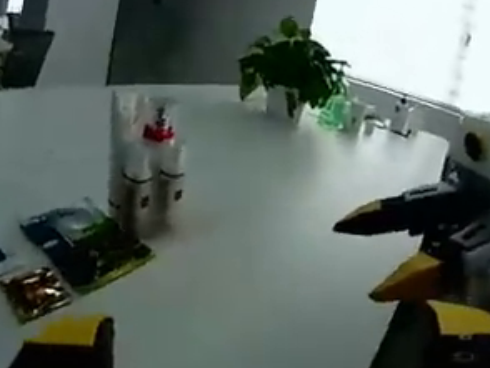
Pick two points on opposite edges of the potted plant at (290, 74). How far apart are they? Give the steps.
Actual span: about 28.4 cm
Endpoints: (267, 101), (319, 43)
Span in pixels = sqrt((319 - 267)^2 + (101 - 43)^2) = 78 px
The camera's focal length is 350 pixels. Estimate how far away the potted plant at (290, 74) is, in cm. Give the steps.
Depth = focal length * actual span / span in pixels = 350 * 28.4 / 78 = 127.4 cm
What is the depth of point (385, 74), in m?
2.478
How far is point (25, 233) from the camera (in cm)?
34.6
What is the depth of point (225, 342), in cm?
29.3
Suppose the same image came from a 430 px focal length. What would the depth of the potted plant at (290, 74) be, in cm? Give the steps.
Depth = focal length * actual span / span in pixels = 430 * 28.4 / 78 = 156.6 cm
